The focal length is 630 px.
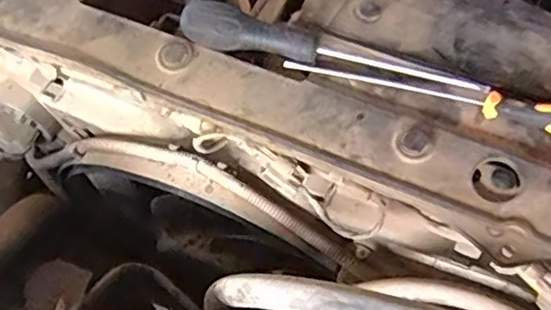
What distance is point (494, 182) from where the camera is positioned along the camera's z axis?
42.6 centimetres

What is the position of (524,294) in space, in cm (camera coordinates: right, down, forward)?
(20.7, 11.7, 52.0)

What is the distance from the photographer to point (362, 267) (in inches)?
21.77

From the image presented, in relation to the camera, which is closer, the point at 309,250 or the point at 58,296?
the point at 309,250

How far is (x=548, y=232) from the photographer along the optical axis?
40.5 cm

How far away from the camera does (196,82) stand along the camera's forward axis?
47.7 cm

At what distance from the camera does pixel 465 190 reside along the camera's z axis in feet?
1.388

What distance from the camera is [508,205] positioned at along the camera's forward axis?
41.4 centimetres

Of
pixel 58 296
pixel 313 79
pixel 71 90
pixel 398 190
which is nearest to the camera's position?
pixel 398 190

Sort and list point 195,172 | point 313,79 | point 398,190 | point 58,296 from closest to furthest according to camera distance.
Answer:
point 398,190 < point 313,79 < point 195,172 < point 58,296

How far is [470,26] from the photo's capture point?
48.8 centimetres

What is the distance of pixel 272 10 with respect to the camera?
515 mm

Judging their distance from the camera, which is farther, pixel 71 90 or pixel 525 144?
pixel 71 90

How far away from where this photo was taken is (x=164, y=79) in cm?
48.1

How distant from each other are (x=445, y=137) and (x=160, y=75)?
0.214m

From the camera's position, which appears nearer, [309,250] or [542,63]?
[542,63]

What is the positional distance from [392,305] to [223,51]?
0.760 feet

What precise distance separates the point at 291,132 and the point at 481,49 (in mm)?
156

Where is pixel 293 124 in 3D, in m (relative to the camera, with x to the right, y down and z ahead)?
(0.013, -0.021, 0.454)

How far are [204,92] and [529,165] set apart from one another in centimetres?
23.4

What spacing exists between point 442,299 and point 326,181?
0.128 m

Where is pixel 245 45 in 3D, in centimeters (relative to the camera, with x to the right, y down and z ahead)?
(-2.3, -8.1, 48.0)

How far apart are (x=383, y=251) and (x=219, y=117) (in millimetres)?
195
